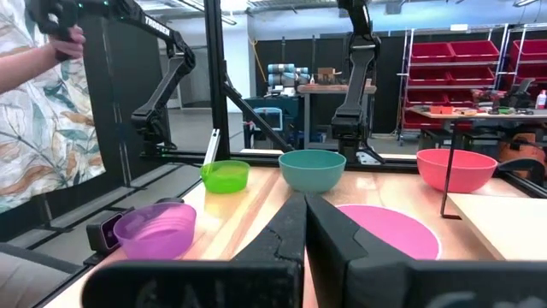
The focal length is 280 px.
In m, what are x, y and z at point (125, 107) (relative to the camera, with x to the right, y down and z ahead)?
(-1.450, -0.471, 2.651)

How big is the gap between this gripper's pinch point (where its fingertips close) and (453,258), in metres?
0.381

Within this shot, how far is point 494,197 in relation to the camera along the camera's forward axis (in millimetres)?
460

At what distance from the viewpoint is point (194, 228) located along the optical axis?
0.431 meters

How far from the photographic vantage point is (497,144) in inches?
105.58

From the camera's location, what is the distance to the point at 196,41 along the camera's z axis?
4.336m

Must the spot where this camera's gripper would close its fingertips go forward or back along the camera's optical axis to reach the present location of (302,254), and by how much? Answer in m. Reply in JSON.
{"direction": "back", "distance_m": 0.049}

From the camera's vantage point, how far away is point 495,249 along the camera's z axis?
1.080 feet

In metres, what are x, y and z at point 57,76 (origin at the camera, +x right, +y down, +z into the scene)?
(-1.589, -0.581, 1.990)

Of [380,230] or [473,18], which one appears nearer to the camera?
[380,230]

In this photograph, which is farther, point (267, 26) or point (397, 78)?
point (267, 26)

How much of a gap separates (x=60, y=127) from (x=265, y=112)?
1.738 m

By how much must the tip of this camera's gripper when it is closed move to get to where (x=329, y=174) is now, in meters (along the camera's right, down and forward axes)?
(0.101, 0.018, 0.455)

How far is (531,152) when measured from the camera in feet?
8.600

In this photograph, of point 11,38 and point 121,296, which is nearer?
point 121,296

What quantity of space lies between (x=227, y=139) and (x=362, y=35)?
50.1 centimetres

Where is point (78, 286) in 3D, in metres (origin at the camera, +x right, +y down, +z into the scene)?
(-0.249, 0.164, 0.344)

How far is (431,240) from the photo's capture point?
309mm

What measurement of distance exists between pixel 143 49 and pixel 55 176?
1527mm

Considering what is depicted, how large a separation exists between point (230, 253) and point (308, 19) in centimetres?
468.9

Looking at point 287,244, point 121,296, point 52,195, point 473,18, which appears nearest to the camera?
point 121,296

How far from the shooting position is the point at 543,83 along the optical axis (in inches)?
139.75

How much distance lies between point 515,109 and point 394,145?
5.163 feet

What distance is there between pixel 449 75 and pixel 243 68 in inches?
122.40

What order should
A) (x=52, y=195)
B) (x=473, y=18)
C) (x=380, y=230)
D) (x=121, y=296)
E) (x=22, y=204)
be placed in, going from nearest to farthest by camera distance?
1. (x=121, y=296)
2. (x=380, y=230)
3. (x=22, y=204)
4. (x=52, y=195)
5. (x=473, y=18)

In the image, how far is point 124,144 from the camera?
2.662 m

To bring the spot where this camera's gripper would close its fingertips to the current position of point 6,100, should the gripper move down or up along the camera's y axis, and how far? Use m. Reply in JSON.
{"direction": "up", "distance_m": 0.365}
